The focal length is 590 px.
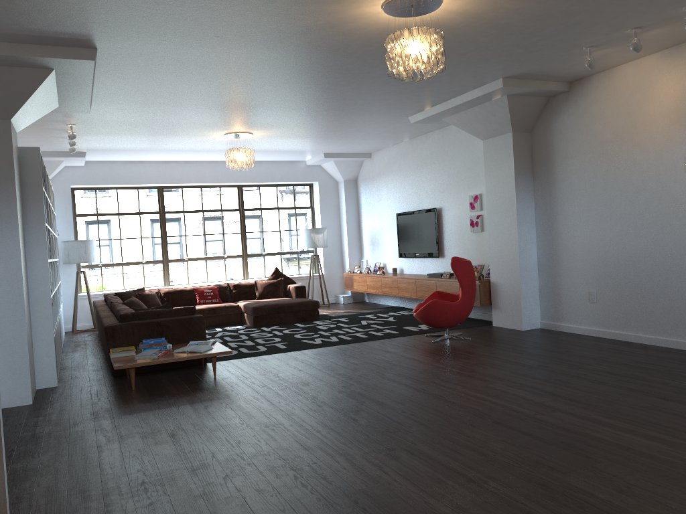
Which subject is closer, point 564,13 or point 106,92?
point 564,13

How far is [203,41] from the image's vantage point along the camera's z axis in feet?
16.0

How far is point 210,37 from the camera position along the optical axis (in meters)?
4.79

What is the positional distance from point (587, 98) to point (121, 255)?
27.4 feet

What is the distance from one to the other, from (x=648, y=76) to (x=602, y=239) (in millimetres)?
1786

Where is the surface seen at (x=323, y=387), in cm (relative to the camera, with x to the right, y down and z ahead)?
(-17, 116, 527)

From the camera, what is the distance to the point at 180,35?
4686 millimetres

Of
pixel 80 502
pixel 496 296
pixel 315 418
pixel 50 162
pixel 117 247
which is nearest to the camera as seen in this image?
pixel 80 502

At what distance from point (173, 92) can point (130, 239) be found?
5512mm

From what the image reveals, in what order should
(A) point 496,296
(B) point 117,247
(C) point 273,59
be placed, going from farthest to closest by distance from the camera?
(B) point 117,247 → (A) point 496,296 → (C) point 273,59

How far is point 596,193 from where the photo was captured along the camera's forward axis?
6782 mm

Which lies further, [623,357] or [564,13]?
[623,357]

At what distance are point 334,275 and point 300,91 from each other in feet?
20.7

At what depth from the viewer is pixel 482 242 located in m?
8.75

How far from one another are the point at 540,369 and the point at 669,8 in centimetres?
321

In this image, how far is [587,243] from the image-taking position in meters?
6.95

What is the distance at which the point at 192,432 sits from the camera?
420cm

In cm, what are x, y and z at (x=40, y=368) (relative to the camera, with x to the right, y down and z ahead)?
(-302, 111, 593)

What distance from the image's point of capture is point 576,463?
3237 mm

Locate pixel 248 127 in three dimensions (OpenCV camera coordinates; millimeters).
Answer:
(-1351, -1848, 8469)

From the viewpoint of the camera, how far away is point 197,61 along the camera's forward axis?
17.6ft

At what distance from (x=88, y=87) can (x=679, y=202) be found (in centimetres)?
585

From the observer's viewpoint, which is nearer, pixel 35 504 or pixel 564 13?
pixel 35 504
